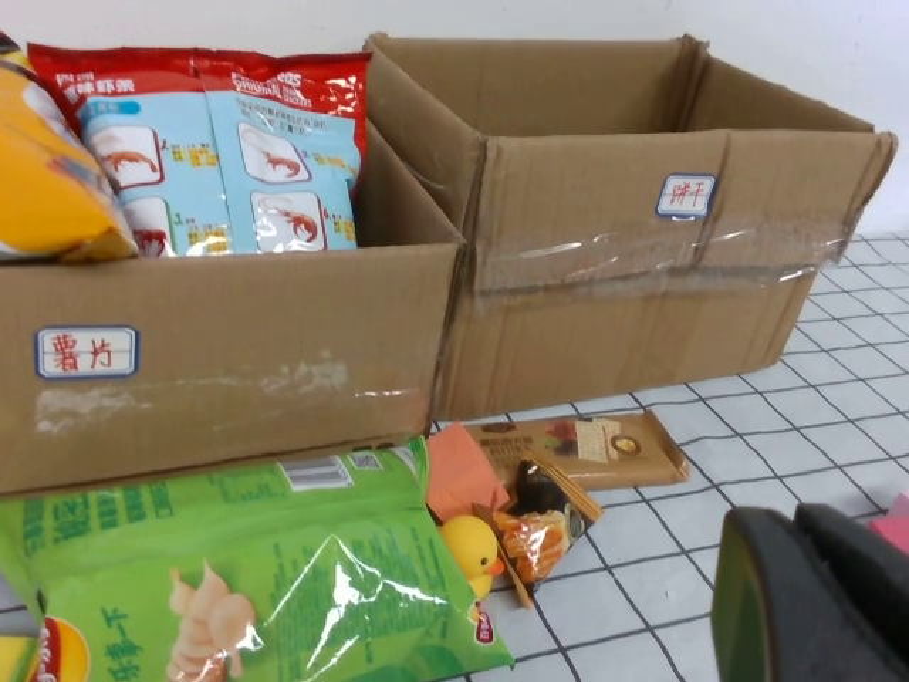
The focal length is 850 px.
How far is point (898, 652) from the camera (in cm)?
7.8
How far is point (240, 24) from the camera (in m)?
0.529
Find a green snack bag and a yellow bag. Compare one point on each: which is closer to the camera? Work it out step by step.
Green snack bag: pixel (301, 571), depth ≈ 34.3 cm
Yellow bag: pixel (58, 199), depth ≈ 30.9 cm
Depths: 30.9 < 34.3
Closer to the camera: yellow bag
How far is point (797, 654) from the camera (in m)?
0.075
